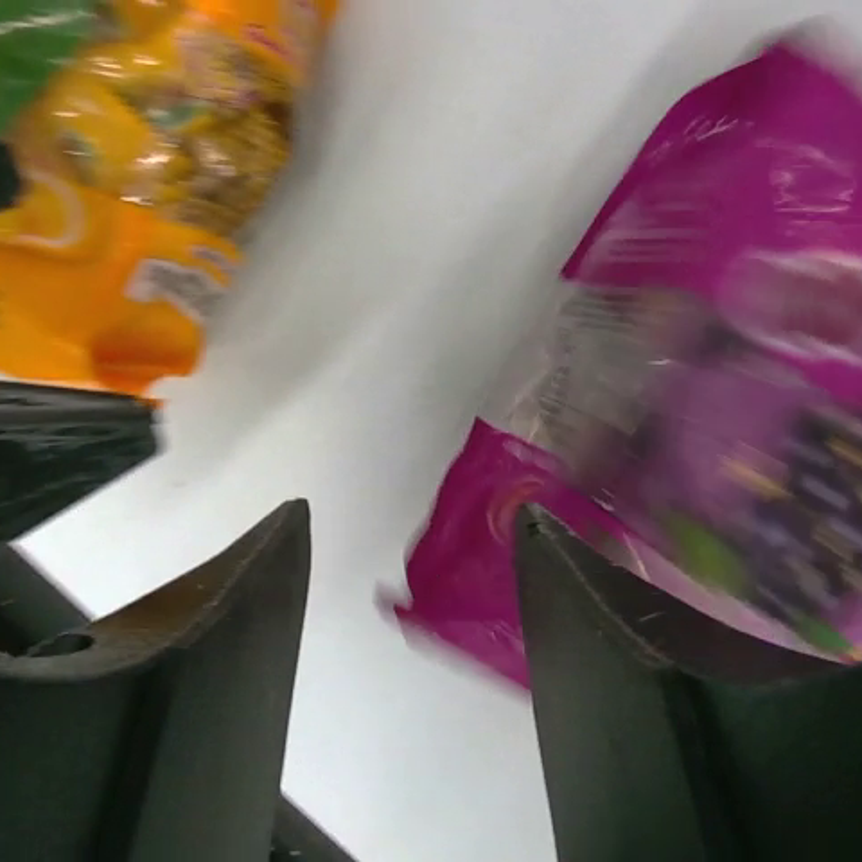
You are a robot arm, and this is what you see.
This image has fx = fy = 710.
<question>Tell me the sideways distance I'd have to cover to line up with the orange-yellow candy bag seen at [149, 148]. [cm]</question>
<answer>6.7cm left.</answer>
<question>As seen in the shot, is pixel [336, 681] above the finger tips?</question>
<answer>No.</answer>
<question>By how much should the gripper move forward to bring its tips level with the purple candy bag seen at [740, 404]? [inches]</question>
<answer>Approx. 1.4in.</answer>
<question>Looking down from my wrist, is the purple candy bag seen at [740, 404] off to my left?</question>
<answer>No.</answer>
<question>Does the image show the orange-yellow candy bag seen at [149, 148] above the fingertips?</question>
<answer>Yes.</answer>
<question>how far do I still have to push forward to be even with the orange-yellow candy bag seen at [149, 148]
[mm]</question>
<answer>Approx. 88mm.</answer>
